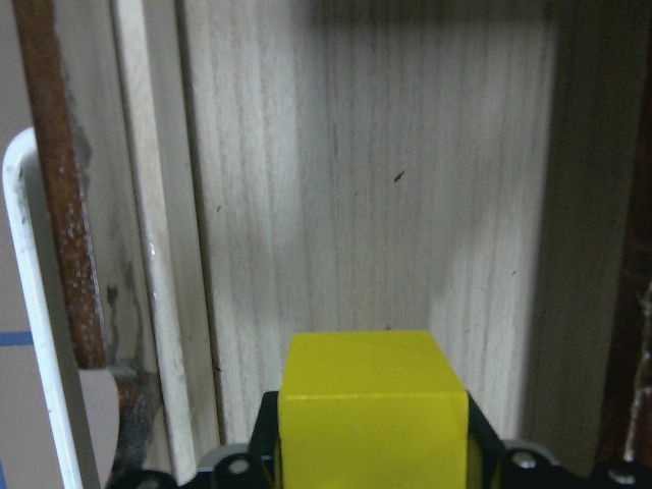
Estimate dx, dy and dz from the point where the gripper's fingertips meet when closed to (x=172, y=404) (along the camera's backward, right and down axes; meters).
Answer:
(-0.001, -0.066, -0.003)

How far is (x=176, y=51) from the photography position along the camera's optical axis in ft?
0.542

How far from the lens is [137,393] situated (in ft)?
0.484

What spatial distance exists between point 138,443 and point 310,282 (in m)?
0.086

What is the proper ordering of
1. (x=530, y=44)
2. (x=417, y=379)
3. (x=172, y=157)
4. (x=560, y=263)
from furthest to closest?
1. (x=560, y=263)
2. (x=530, y=44)
3. (x=172, y=157)
4. (x=417, y=379)

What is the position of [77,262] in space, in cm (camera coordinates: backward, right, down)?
(-11.8, -6.3, 0.4)

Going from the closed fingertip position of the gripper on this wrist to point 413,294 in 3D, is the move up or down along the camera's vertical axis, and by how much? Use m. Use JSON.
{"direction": "up", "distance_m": 0.037}

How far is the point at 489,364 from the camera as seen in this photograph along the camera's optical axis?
212 millimetres

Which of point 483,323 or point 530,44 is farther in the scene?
point 483,323

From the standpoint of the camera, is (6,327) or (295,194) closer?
(295,194)

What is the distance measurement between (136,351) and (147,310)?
0.015 m

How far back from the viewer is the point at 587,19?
177 millimetres

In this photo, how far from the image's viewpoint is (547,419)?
22.1cm

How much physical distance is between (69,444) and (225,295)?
78mm

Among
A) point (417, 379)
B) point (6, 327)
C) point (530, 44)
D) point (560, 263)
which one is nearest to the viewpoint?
point (417, 379)

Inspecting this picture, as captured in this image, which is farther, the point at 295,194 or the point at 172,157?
the point at 295,194

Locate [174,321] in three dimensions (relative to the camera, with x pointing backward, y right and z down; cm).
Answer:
(-15.6, -5.1, 2.5)

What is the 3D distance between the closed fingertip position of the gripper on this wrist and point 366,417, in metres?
0.038

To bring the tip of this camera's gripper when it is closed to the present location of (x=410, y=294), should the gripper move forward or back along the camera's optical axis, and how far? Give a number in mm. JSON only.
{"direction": "forward", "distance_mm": 41}

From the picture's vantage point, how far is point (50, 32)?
0.105 metres

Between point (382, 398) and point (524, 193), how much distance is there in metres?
0.113

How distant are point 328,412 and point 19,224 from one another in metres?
0.116

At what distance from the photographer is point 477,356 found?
211mm

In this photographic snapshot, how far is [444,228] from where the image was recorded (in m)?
0.195

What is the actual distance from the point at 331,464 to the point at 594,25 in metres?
0.181

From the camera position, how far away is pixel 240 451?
0.118m

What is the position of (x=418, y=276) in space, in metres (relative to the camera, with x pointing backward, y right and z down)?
(-0.199, 0.038, 0.013)
